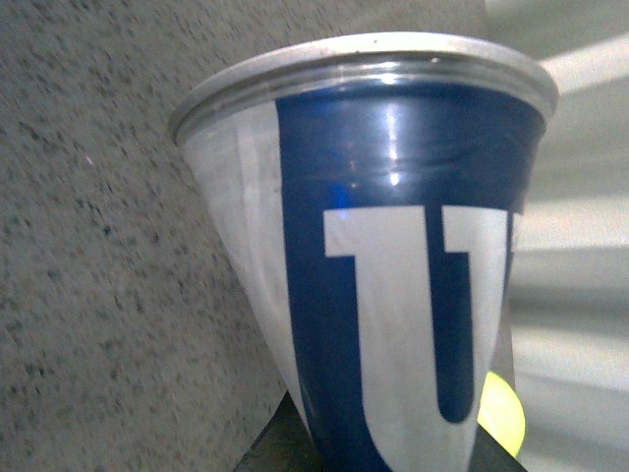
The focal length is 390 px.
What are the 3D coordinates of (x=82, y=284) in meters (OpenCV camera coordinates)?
(-0.077, 0.015, 0.129)

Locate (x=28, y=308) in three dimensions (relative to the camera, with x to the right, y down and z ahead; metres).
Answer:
(-0.087, 0.020, 0.117)

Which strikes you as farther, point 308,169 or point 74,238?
point 74,238

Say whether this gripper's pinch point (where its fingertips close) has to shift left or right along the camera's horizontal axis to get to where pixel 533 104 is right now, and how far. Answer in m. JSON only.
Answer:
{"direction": "right", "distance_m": 0.030}

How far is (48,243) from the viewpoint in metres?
0.122

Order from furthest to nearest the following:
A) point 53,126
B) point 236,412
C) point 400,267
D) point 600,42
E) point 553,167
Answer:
point 553,167
point 600,42
point 236,412
point 53,126
point 400,267

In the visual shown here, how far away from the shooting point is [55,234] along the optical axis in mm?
124

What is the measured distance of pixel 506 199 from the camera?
6.6 cm

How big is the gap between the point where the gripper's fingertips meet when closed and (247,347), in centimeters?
8.8

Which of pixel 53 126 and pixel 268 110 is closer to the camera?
pixel 268 110

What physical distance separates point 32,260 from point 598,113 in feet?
1.519

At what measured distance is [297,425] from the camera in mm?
63

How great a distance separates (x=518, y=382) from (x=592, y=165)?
0.254 meters

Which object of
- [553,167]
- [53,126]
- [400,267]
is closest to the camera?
[400,267]

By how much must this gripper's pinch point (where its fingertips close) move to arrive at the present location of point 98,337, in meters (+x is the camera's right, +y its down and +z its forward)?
(-0.081, 0.010, 0.031)

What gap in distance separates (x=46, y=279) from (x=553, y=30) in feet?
1.670

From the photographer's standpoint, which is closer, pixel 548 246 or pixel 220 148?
pixel 220 148

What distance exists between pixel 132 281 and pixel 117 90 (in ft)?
0.230

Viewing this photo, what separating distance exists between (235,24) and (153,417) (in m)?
0.177

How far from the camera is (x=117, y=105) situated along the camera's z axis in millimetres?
142

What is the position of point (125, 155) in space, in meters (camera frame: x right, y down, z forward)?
(-0.069, -0.031, 0.143)

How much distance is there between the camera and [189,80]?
0.544 feet

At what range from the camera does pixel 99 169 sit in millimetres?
136

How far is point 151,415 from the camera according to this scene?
14.2 centimetres

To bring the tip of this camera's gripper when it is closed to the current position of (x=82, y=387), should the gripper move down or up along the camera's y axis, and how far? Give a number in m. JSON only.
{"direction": "down", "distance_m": 0.025}

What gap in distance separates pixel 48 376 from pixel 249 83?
11.4 cm

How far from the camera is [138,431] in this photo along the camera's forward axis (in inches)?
5.43
